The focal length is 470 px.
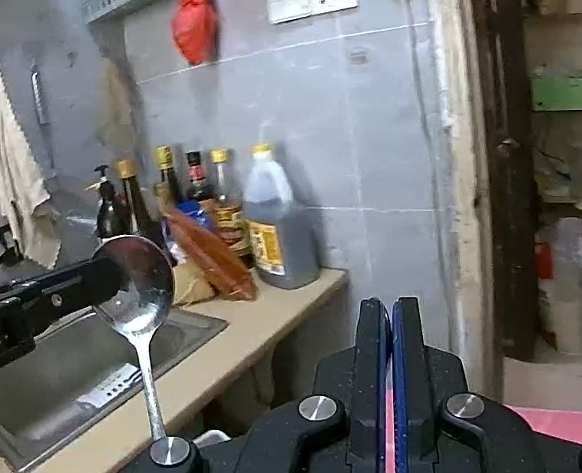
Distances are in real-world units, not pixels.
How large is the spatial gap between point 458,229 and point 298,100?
0.356 metres

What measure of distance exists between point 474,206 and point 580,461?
2.320ft

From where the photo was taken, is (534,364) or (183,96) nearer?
(183,96)

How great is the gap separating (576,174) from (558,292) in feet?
1.851

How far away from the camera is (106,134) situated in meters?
1.015

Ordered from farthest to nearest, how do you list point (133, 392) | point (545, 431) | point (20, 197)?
point (20, 197)
point (133, 392)
point (545, 431)

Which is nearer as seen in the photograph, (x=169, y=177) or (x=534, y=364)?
(x=169, y=177)

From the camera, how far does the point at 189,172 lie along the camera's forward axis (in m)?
0.961

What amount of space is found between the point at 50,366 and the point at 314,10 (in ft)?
2.675

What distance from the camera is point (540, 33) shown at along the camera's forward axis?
1620mm

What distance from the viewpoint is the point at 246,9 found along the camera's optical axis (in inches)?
31.78

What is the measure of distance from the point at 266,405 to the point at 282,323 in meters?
0.322

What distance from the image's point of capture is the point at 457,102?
67.1 cm

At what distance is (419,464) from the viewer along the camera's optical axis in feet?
0.220

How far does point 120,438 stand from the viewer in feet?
1.687

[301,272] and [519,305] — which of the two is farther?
[519,305]

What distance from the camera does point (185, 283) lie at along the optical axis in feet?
2.746

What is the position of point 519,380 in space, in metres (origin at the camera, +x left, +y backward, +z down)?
(-0.790, -1.495, 0.535)

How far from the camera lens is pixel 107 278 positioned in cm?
20.4

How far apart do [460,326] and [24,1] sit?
108.6cm

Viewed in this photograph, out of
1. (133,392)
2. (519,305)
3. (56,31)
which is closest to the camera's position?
(133,392)

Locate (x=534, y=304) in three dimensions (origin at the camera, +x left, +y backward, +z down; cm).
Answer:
(-84.9, -150.6, 25.7)

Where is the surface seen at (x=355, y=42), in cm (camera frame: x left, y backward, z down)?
(-9.8, -71.3, -31.1)
